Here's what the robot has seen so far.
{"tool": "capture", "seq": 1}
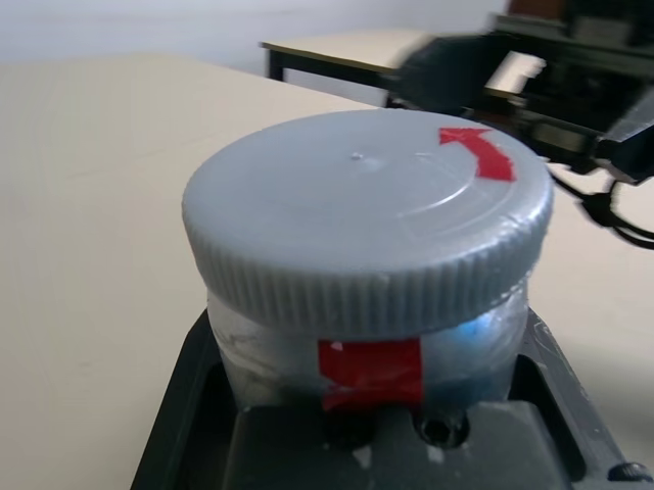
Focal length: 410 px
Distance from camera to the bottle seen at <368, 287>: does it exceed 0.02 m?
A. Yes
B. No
A
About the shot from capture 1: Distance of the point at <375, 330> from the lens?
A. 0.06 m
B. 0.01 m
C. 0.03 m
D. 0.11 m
A
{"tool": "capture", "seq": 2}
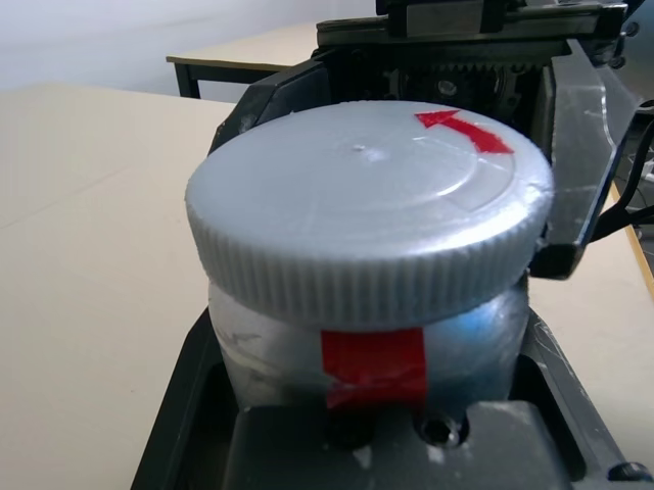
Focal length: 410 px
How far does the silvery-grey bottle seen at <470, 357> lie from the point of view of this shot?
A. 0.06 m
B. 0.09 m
A
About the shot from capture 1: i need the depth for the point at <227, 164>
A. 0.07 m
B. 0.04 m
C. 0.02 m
A
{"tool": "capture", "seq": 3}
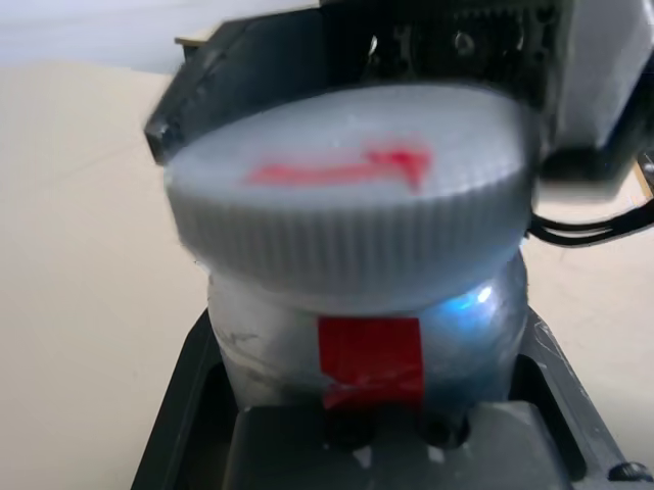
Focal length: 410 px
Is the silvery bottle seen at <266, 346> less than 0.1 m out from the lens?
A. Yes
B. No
A
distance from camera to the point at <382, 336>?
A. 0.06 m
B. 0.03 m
A
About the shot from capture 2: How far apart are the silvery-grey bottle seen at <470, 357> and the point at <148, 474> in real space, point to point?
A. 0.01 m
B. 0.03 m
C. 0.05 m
C
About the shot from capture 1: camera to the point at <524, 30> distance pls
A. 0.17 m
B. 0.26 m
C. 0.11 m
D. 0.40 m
A
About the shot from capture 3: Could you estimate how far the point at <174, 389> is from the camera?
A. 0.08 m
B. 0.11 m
A
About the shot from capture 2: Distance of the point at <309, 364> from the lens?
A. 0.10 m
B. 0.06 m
B
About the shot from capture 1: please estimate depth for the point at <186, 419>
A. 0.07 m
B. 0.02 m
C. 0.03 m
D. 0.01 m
A
